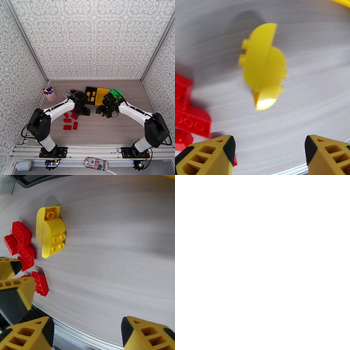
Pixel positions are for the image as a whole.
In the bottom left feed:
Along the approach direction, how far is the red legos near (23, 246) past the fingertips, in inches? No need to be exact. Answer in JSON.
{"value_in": 7}
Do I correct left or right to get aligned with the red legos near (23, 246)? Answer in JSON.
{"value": "left"}
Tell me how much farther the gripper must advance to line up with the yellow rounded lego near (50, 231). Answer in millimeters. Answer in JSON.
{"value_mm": 105}
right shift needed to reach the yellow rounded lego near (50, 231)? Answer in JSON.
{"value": false}
